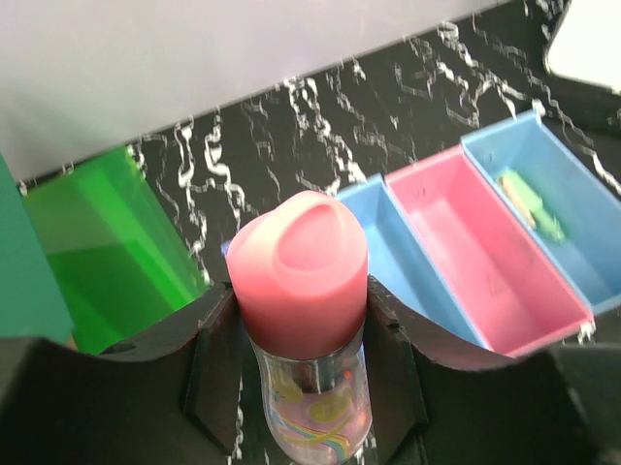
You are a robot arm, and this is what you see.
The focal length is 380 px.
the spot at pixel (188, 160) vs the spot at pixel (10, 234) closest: the spot at pixel (10, 234)
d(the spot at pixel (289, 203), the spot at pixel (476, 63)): 18.2 in
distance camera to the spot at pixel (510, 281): 13.1 in
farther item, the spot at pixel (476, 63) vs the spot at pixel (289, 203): the spot at pixel (476, 63)
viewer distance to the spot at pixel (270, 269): 4.1 in
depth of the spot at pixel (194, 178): 18.2 in
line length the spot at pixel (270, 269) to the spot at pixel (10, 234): 9.4 in
